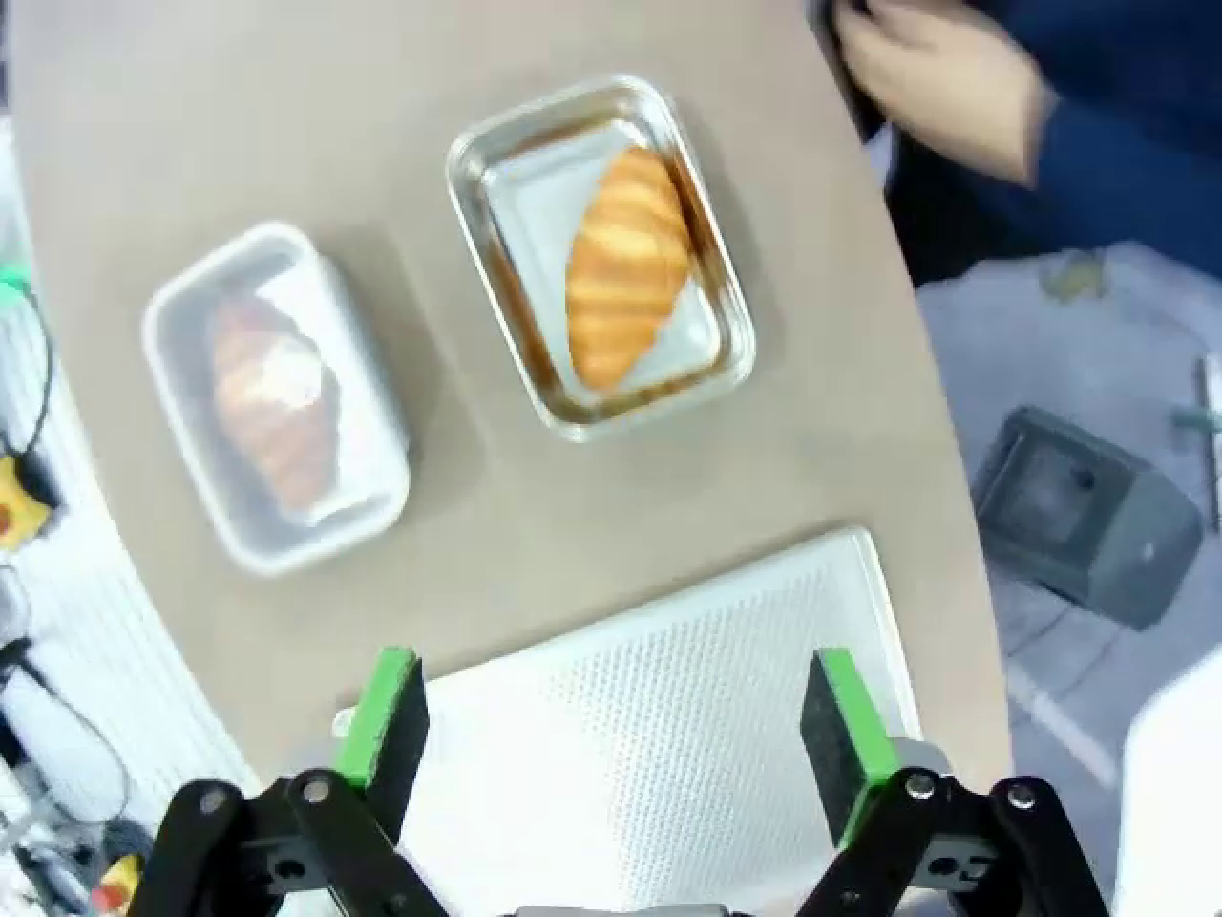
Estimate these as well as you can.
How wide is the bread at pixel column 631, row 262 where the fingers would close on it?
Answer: To fit around the bread at pixel column 631, row 262, the fingers should spread 6.3 cm.
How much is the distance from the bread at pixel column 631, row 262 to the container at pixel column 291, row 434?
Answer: The distance separating the bread at pixel column 631, row 262 and the container at pixel column 291, row 434 is roughly 22.9 cm.
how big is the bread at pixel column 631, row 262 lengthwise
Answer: Measured end to end, the bread at pixel column 631, row 262 is approximately 12.9 cm.
